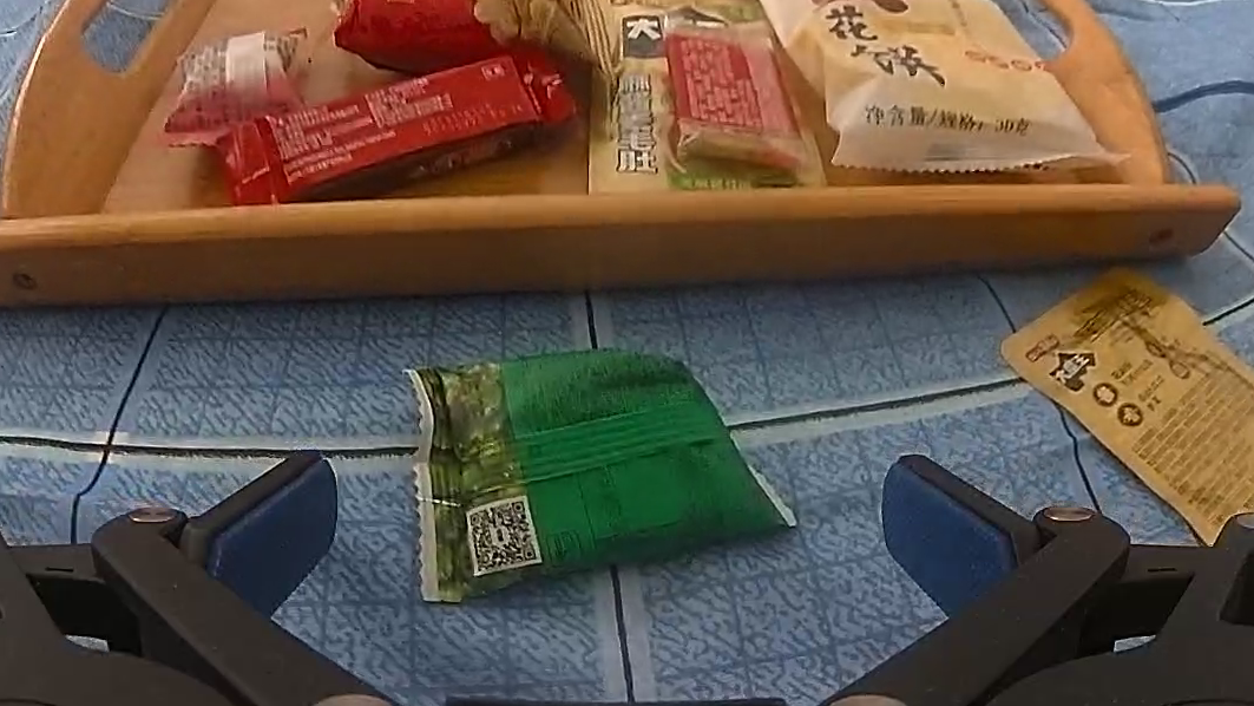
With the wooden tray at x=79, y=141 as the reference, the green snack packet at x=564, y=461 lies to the right in the picture.
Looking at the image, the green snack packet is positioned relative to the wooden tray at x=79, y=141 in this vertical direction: down.
